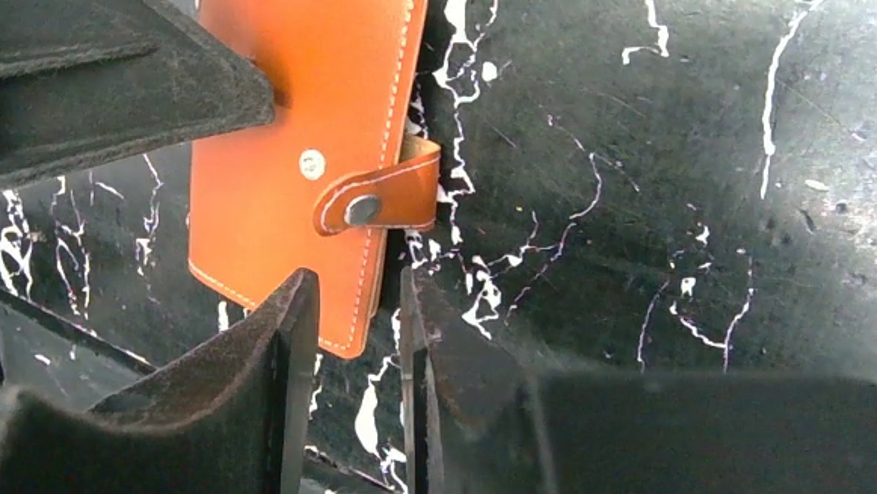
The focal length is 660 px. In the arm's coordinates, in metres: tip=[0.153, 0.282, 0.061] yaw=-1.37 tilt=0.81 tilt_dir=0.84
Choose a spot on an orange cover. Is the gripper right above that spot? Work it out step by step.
Orange cover: at (325, 21)
Going straight down, the gripper lands at: (448, 231)
Gap right in the image ≈ -0.027 m
Gap up in the image ≈ 0.058 m
Image right, in the arm's axes = (cos(yaw), sin(yaw)) = (cos(-1.37), sin(-1.37)) = (0.199, -0.980)
Image up, in the arm's axes = (-sin(yaw), cos(yaw)) = (0.980, 0.199)
Move = gap right × image right + gap up × image up = -0.027 × (0.199, -0.980) + 0.058 × (0.980, 0.199) = (0.051, 0.038) m
Goal = tip + move = (0.153, 0.282) + (0.051, 0.038) = (0.204, 0.320) m
Length of the move = √(0.051² + 0.038²) = 0.064 m
Lined up (within 0.02 m)? 0.064 ≥ 0.02, so no
